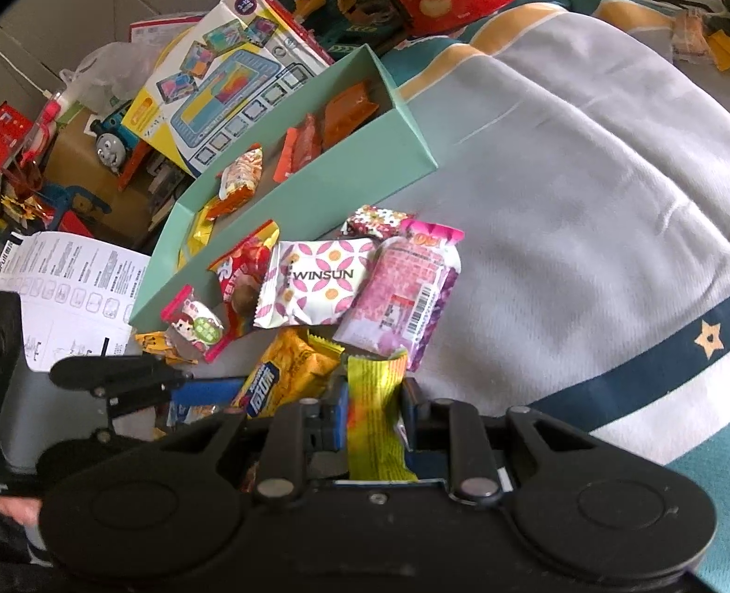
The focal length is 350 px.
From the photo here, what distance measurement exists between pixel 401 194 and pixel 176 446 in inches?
8.48

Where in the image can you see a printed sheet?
(69, 283)

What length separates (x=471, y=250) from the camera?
0.597ft

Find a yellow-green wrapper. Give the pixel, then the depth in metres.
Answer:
[372,396], 0.130 metres

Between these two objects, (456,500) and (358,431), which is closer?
(456,500)

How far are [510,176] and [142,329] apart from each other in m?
0.410

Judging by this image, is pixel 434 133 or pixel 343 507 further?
pixel 434 133

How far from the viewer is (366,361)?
0.138m

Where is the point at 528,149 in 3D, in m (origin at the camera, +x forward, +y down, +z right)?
(0.188, -0.094, 0.103)

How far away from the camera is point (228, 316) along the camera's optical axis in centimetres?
27.9

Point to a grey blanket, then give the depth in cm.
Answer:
[572,205], 15.3 cm

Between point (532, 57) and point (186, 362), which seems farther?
point (186, 362)

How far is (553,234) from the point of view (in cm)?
15.4

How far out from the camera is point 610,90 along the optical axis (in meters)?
0.170

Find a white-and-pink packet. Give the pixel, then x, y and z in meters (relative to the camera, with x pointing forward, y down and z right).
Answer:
(316,283), at (0.202, -0.007, -0.028)

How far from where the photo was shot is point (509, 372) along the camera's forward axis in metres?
0.137

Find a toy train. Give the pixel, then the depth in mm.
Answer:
(111, 144), 563 mm

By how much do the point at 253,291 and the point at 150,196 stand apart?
2.432 feet

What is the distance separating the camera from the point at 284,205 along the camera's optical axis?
24.6 cm

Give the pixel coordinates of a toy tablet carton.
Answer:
(223,78)

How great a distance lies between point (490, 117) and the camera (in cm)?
22.4

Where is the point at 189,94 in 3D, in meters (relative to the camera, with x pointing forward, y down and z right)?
(0.400, -0.299, -0.261)

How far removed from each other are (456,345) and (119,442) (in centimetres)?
17.1
